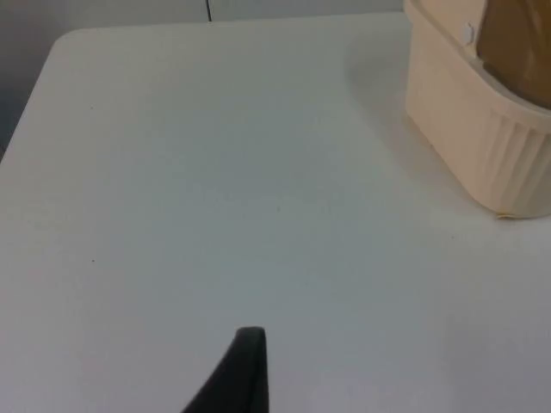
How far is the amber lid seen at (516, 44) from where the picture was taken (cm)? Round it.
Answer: Roughly 39 centimetres.
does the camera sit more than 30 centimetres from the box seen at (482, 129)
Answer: yes
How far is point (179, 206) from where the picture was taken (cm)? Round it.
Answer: I'd say 51 centimetres.
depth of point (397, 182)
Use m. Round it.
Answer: The depth is 0.53 metres.
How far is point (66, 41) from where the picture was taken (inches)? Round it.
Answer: Maybe 29 inches.
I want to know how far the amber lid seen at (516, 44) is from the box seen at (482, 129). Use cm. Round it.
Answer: Around 8 centimetres.
